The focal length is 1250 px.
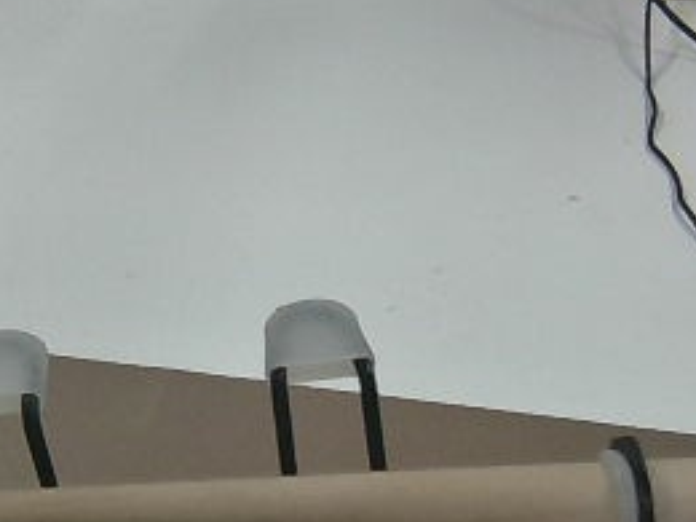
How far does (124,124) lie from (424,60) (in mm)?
221

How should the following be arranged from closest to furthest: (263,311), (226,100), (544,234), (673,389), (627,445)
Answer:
(627,445)
(673,389)
(263,311)
(544,234)
(226,100)

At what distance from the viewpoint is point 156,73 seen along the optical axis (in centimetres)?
90.9

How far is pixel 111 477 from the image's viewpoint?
1.403ft

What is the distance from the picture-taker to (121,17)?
992 millimetres

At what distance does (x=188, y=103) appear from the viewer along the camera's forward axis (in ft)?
2.863

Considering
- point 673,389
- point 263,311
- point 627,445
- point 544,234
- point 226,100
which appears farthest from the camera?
point 226,100

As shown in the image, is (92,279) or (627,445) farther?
(92,279)

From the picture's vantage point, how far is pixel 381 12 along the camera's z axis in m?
0.984

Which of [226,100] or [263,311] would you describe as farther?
[226,100]

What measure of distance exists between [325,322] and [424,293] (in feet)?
1.450

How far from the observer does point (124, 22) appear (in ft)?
3.223

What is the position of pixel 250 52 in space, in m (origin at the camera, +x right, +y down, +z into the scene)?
(-0.072, -0.151, 0.933)

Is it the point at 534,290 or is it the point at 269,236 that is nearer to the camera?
the point at 534,290

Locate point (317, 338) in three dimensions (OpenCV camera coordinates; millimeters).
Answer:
(-6, 15, 241)

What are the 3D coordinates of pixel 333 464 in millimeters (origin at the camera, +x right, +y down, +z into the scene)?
(-5, 71, 431)

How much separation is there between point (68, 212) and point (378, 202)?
0.618 feet

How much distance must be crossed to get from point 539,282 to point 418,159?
149 millimetres

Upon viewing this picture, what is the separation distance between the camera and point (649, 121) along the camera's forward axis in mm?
837

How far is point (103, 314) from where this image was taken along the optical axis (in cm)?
67.3

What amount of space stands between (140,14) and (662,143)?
16.56 inches

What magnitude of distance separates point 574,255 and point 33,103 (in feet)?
1.306

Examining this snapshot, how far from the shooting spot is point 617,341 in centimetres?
64.9
